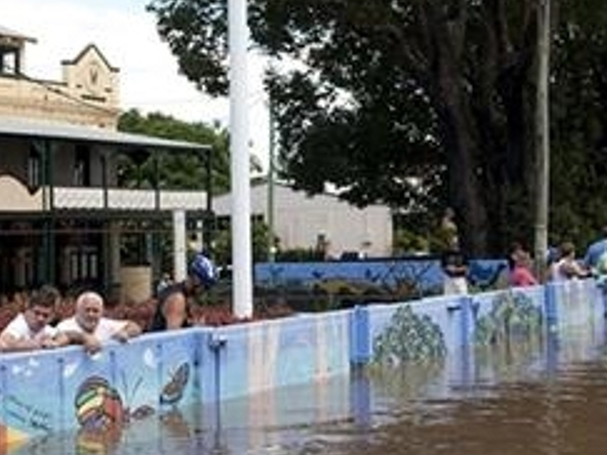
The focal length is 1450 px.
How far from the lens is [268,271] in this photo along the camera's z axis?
135 ft

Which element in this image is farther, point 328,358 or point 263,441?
point 328,358

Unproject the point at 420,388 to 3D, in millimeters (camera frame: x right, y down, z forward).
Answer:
(1310, 1795, 16120)

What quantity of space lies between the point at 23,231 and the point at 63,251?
417 cm

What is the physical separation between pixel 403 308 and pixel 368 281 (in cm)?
1843

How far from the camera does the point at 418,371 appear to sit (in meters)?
18.1

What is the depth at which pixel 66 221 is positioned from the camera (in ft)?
161

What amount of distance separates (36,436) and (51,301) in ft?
22.0

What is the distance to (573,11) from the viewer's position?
40011 mm

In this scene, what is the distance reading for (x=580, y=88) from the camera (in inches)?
1717

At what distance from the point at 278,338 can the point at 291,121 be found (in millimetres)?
32244

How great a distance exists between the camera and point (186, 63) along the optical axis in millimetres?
41181

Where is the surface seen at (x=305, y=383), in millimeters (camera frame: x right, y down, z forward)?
(30, 1781, 16532)

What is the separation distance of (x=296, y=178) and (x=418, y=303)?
96.0 ft

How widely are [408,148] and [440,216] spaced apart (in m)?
4.21

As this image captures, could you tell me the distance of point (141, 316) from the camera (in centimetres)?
1849

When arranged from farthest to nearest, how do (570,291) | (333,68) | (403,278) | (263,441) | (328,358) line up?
1. (333,68)
2. (403,278)
3. (570,291)
4. (328,358)
5. (263,441)

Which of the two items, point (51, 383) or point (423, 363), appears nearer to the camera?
point (51, 383)

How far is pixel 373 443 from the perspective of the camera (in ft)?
39.1

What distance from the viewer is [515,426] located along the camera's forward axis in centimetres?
1281

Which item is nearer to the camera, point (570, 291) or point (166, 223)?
point (570, 291)

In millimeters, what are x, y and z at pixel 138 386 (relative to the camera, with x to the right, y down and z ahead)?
(-1543, 1485, 13599)

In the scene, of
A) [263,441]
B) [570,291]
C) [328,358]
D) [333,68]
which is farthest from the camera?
[333,68]
